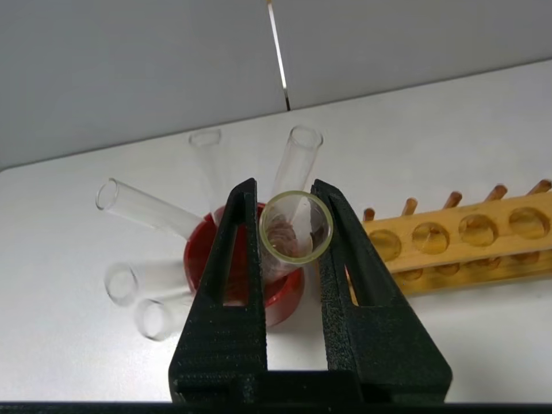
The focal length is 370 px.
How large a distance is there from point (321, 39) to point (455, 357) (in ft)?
0.960

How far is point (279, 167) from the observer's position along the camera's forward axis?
394 millimetres

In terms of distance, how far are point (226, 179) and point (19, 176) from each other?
0.279 m

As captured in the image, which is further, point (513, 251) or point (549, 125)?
point (549, 125)

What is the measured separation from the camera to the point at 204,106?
0.406 meters

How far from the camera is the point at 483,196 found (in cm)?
34.6

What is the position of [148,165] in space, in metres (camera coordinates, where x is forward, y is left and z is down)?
(0.424, 0.150, -0.048)

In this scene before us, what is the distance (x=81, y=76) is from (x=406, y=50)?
0.321 m

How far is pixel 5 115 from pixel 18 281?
0.181 m

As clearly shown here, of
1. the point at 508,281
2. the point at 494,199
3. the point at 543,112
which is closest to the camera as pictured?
the point at 494,199

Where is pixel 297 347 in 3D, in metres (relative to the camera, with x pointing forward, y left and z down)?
(0.310, -0.017, 0.117)

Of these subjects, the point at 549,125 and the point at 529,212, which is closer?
the point at 529,212

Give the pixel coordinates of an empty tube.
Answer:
[295,227]

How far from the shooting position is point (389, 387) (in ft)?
0.221

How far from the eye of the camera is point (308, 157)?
0.656ft

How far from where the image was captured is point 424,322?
30.5 centimetres

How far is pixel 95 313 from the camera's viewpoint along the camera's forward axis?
351mm

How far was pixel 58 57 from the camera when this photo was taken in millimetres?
328

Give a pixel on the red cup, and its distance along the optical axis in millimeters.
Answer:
(284, 296), 254 millimeters
